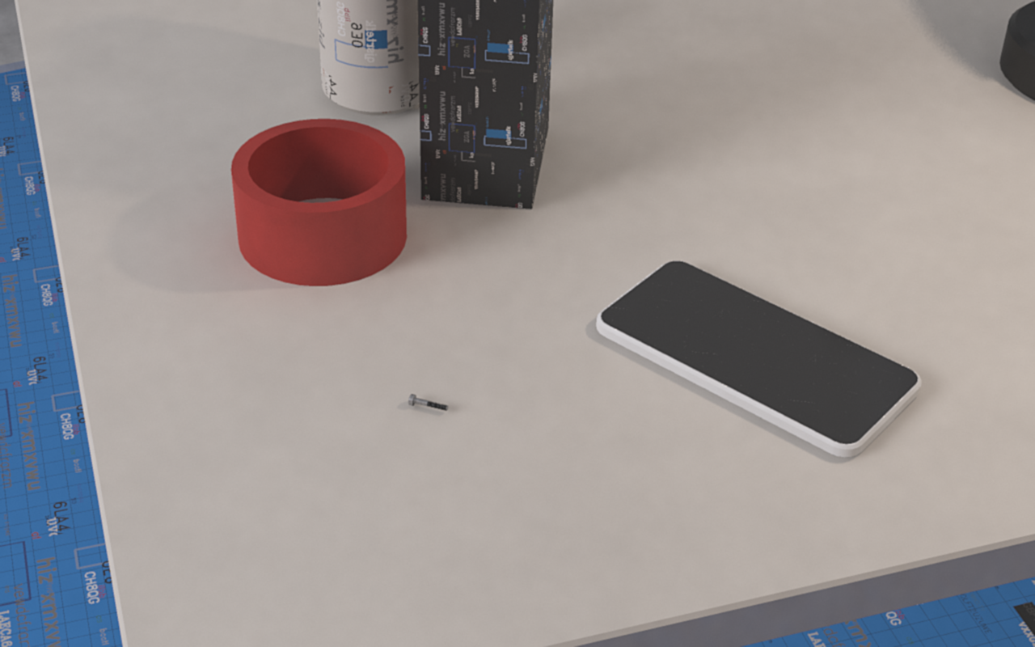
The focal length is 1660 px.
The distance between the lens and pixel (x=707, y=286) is 0.886 meters.
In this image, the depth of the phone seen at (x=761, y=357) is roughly 0.840 meters.
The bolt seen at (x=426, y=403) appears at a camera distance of 0.813 meters.
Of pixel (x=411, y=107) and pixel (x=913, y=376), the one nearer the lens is pixel (x=913, y=376).
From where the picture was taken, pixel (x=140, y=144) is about 1.000 meters away.
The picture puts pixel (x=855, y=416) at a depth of 0.806 meters.
